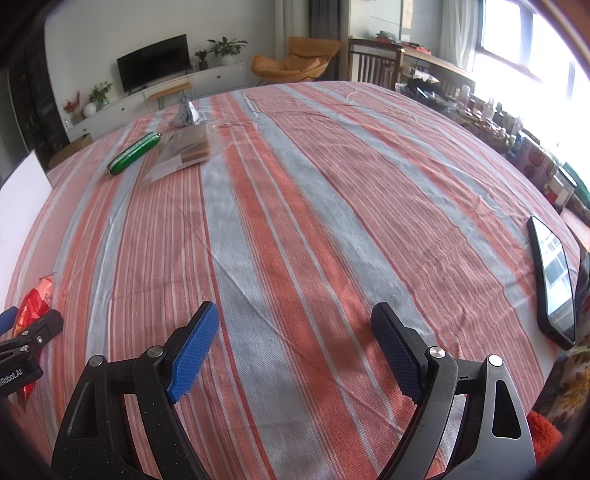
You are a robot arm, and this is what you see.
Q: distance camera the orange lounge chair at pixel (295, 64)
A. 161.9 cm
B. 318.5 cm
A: A
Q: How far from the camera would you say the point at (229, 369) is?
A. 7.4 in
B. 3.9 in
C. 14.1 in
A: B
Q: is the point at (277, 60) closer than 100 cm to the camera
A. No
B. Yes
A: A
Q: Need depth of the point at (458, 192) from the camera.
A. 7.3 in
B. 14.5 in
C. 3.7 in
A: A
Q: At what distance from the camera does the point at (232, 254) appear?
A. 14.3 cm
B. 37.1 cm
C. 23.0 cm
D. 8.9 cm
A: A
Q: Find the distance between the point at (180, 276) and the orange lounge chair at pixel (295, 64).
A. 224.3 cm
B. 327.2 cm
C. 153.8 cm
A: A
